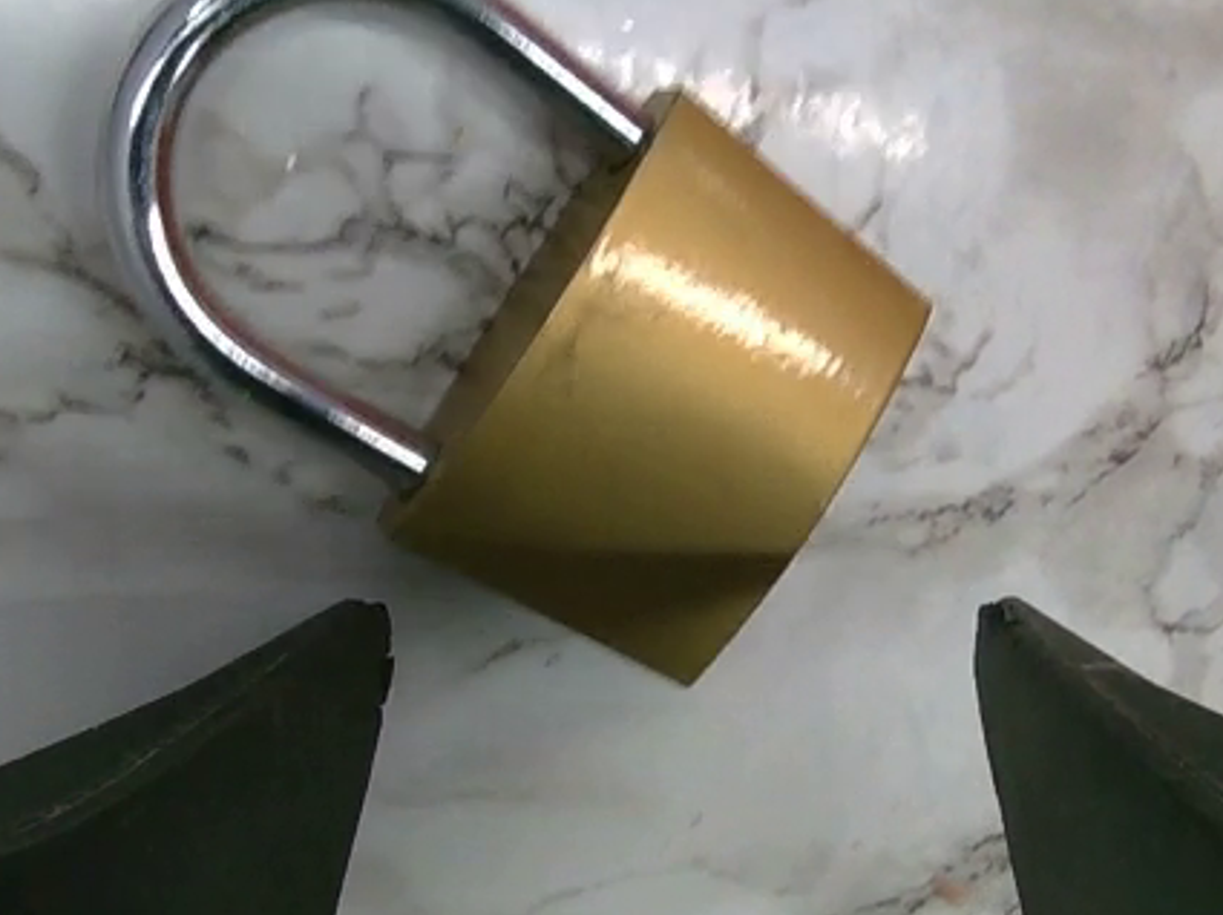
- approx. length of the brass padlock (centimetres): 10
- width of the brass padlock (centimetres): 6
